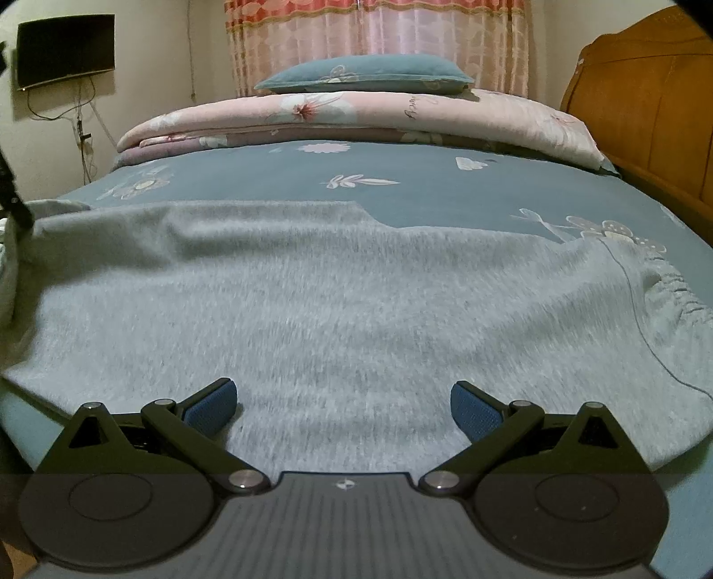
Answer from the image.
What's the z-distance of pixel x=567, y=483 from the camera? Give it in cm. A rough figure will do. 4
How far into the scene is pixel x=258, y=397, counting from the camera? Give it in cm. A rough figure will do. 16
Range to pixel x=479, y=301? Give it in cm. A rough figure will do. 20
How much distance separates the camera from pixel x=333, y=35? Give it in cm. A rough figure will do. 187
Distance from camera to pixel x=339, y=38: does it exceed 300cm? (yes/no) No
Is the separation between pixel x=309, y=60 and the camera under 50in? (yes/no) No
